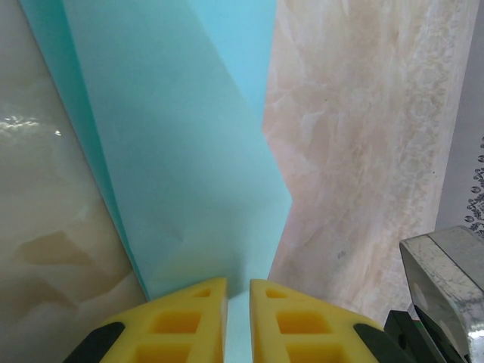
- what in-plane offset gets the end effector aligned with the paper @ column 167, row 121 in the wrist cam view
[mm] Number only. Use signs: + is right and down.
= -19, -52
- How much does the wrist need to advance for the fingertips to be even with the paper @ column 167, row 121 in mm? Number only.
= 8
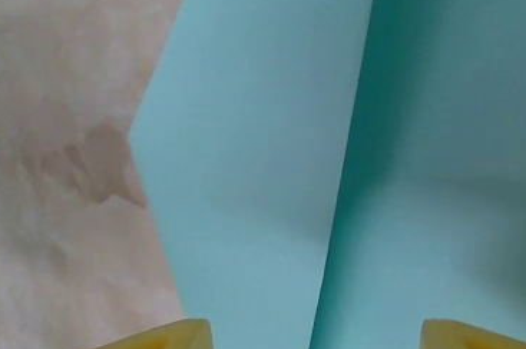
- what in-plane offset gets the end effector aligned with the paper @ column 477, row 205 in the wrist cam view
[mm] Number only. Use signs: + is right and down.
= 29, -16
- How much does the wrist need to advance for the fingertips to be even with the paper @ column 477, row 205 in mm? Number only.
= 19
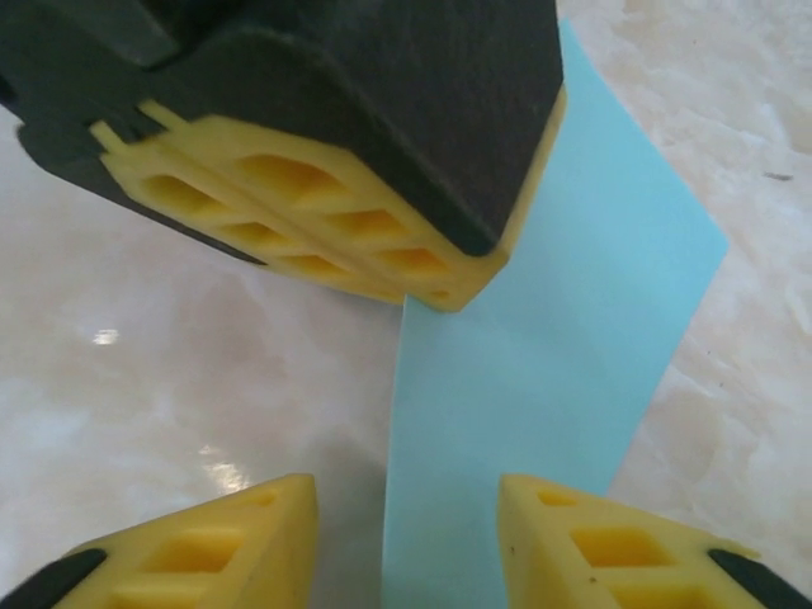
- How much does the wrist need to advance for the fingertips to be even with the blue sheet @ column 534, row 381 in mm? Number only.
= 45
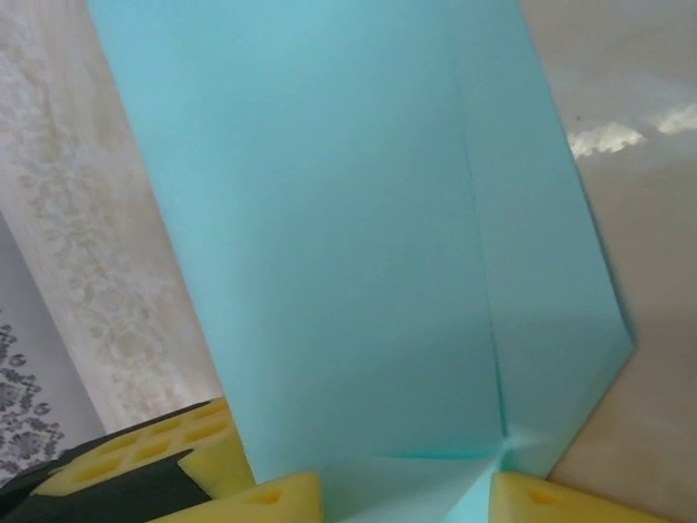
- How much does the wrist need to advance for the fingertips to be even with the paper @ column 368, row 189 in mm? Number only.
= 12
